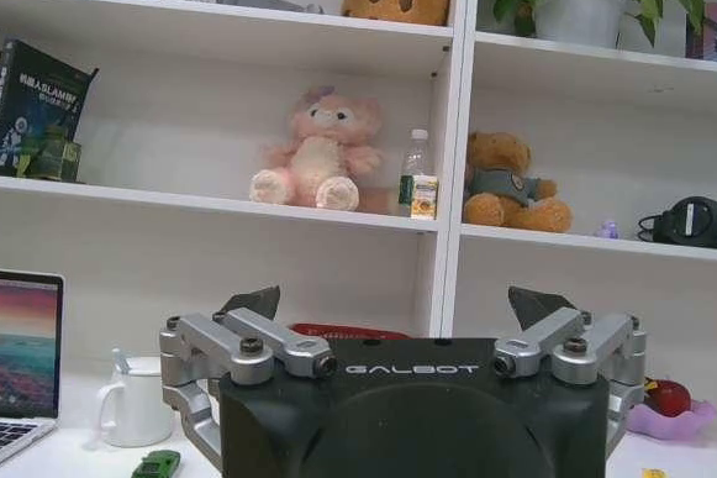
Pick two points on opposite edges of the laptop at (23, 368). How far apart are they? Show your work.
Real span ≈ 21.7 cm
Edge pixels: (23, 272), (23, 448)
Apparent span = 448 - 272 = 176 px
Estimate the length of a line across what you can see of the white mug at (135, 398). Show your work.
Real span ≈ 11.2 cm
Edge pixels: (135, 357), (135, 446)
Apparent span = 446 - 357 = 89 px
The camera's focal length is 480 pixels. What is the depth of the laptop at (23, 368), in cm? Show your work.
Depth = focal length · real span / apparent span = 480 · 21.7 / 176 = 59.2 cm
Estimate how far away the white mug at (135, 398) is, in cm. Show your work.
Depth = focal length · real span / apparent span = 480 · 11.2 / 89 = 60.4 cm
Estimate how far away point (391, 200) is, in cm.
99.7
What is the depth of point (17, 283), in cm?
63.5
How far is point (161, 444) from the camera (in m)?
0.64
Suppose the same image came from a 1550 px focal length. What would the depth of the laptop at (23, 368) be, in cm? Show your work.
Depth = focal length · real span / apparent span = 1550 · 21.7 / 176 = 191.1 cm
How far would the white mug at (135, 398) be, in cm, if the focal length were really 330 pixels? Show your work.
Depth = focal length · real span / apparent span = 330 · 11.2 / 89 = 41.5 cm
